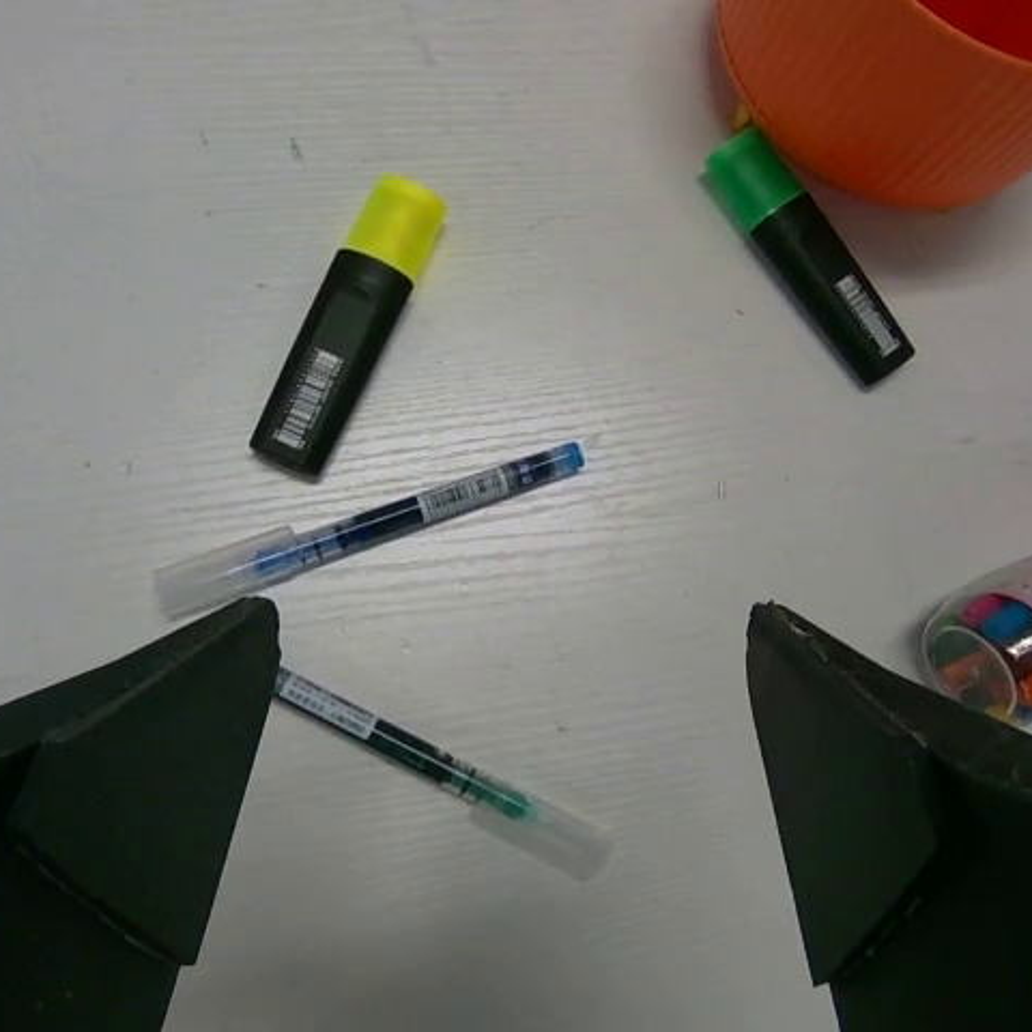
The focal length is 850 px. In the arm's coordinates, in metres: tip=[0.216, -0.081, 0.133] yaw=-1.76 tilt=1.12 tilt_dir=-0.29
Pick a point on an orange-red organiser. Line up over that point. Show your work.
Orange-red organiser: pixel (921, 97)
Going straight down, the gripper lands at: (443, 662)
Gap right in the image: about 0.135 m
Gap up in the image: about 0.169 m
Image right, in the arm's axes = (cos(yaw), sin(yaw)) = (cos(-1.76), sin(-1.76)) = (-0.188, -0.982)
Image up, in the arm's axes = (-sin(yaw), cos(yaw)) = (0.982, -0.188)
Move = gap right * image right + gap up * image up = 0.135 * (-0.188, -0.982) + 0.169 * (0.982, -0.188) = (0.141, -0.164) m
Goal = tip + move = (0.216, -0.081) + (0.141, -0.164) = (0.357, -0.245) m
Distance to move = sqrt(0.141^2 + (-0.164)^2) = 0.216 m
Lined up before the move (within 0.02 m)? 0.216 >= 0.02, so no
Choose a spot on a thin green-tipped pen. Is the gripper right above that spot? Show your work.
Thin green-tipped pen: pixel (439, 770)
Going straight down, the gripper lands at: (443, 662)
Gap right in the image: about 0.000 m
Gap up in the image: about -0.034 m
Image right, in the arm's axes = (cos(yaw), sin(yaw)) = (cos(-1.76), sin(-1.76)) = (-0.188, -0.982)
Image up, in the arm's axes = (-sin(yaw), cos(yaw)) = (0.982, -0.188)
Move = gap right * image right + gap up * image up = 0.000 * (-0.188, -0.982) + (-0.034) * (0.982, -0.188) = (-0.033, 0.006) m
Goal = tip + move = (0.216, -0.081) + (-0.033, 0.006) = (0.183, -0.075) m
Distance to move = sqrt((-0.033)^2 + 0.006^2) = 0.034 m
Lined up (within 0.02 m)? 0.034 >= 0.02, so no
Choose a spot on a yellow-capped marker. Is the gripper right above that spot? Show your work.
Yellow-capped marker: pixel (351, 325)
Going straight down, the gripper lands at: (443, 662)
Gap right in the image: about -0.034 m
Gap up in the image: about 0.105 m
Image right, in the arm's axes = (cos(yaw), sin(yaw)) = (cos(-1.76), sin(-1.76)) = (-0.188, -0.982)
Image up, in the arm's axes = (-sin(yaw), cos(yaw)) = (0.982, -0.188)
Move = gap right * image right + gap up * image up = -0.034 * (-0.188, -0.982) + 0.105 * (0.982, -0.188) = (0.110, 0.014) m
Goal = tip + move = (0.216, -0.081) + (0.110, 0.014) = (0.326, -0.067) m
Distance to move = sqrt(0.110^2 + 0.014^2) = 0.111 m
Lined up (within 0.02 m)? 0.111 >= 0.02, so no
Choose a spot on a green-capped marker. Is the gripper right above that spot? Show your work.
Green-capped marker: pixel (809, 252)
Going straight down, the gripper lands at: (443, 662)
Gap right in the image: about 0.128 m
Gap up in the image: about 0.150 m
Image right, in the arm's axes = (cos(yaw), sin(yaw)) = (cos(-1.76), sin(-1.76)) = (-0.188, -0.982)
Image up, in the arm's axes = (-sin(yaw), cos(yaw)) = (0.982, -0.188)
Move = gap right * image right + gap up * image up = 0.128 * (-0.188, -0.982) + 0.150 * (0.982, -0.188) = (0.123, -0.154) m
Goal = tip + move = (0.216, -0.081) + (0.123, -0.154) = (0.339, -0.235) m
Distance to move = sqrt(0.123^2 + (-0.154)^2) = 0.197 m
Lined up (within 0.02 m)? 0.197 >= 0.02, so no
